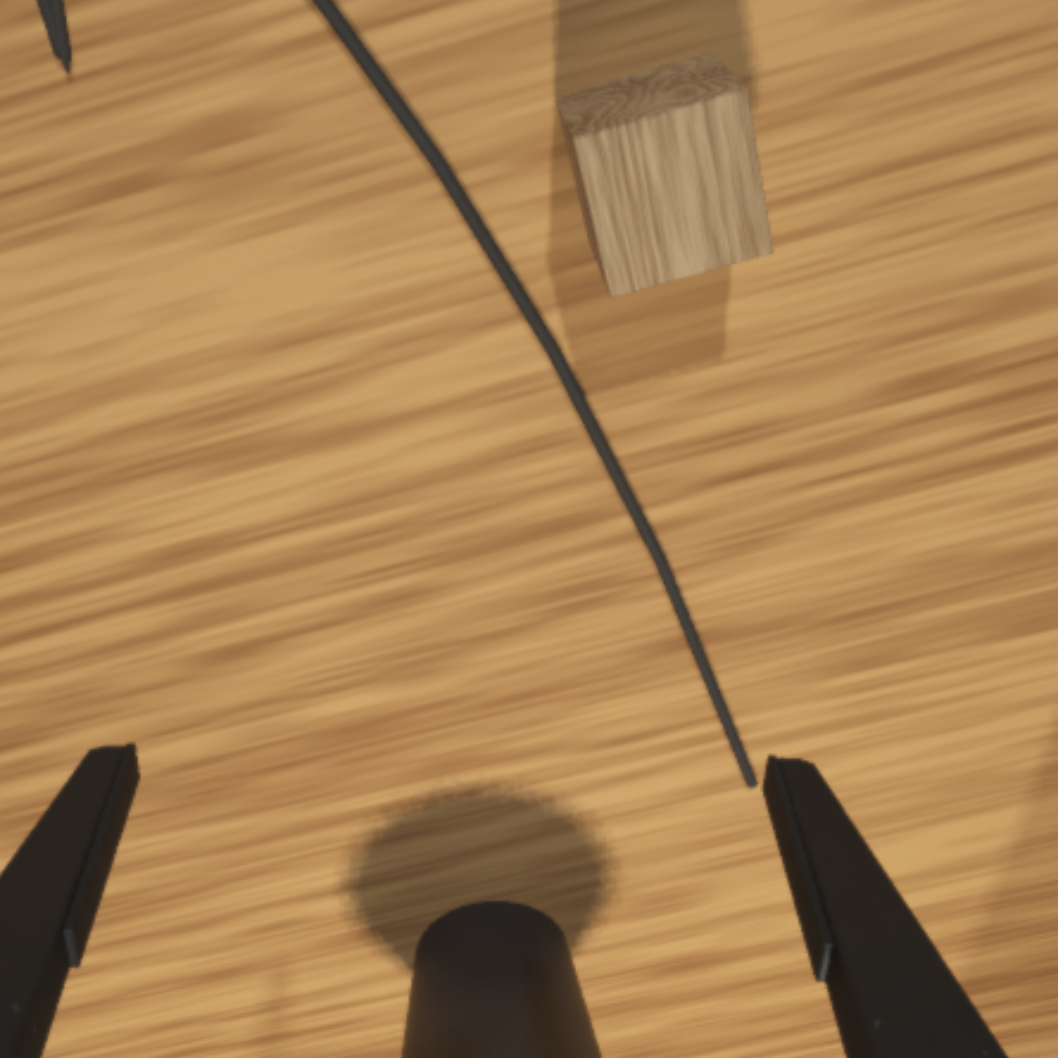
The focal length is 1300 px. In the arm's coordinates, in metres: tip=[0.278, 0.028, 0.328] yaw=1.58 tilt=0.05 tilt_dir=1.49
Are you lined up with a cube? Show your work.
Cube: pixel (666, 172)
Where the gripper would land: (419, 180)
Offset right in the picture ≈ 0.057 m
Offset up in the picture ≈ 0.014 m
Picture right, in the arm's axes = (cos(yaw), sin(yaw)) = (cos(1.58), sin(1.58)) = (-0.009, 1.000)
Picture up, in the arm's axes = (-sin(yaw), cos(yaw)) = (-1.000, -0.009)
Move = offset right × picture right + offset up × picture up = 0.057 × (-0.009, 1.000) + 0.014 × (-1.000, -0.009) = (-0.015, 0.057) m
New position = tip + move = (0.278, 0.028) + (-0.015, 0.057) = (0.263, 0.085) m
Length of the move = √((-0.015)² + 0.057²) = 0.059 m
Lined up (within 0.02 m)? 0.059 ≥ 0.02, so no
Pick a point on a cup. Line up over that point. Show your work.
Cup: pixel (498, 1004)
Where the gripper would land: (419, 180)
Offset right in the picture ≈ 0.027 m
Offset up in the picture ≈ -0.262 m
Picture right, in the arm's axes = (cos(yaw), sin(yaw)) = (cos(1.58), sin(1.58)) = (-0.009, 1.000)
Picture up, in the arm's axes = (-sin(yaw), cos(yaw)) = (-1.000, -0.009)
Move = offset right × picture right + offset up × picture up = 0.027 × (-0.009, 1.000) + (-0.262) × (-1.000, -0.009) = (0.262, 0.029) m
New position = tip + move = (0.278, 0.028) + (0.262, 0.029) = (0.540, 0.057) m
Length of the move = √(0.262² + 0.029²) = 0.264 m
Already lined up (within 0.02 m)? 0.264 ≥ 0.02, so no
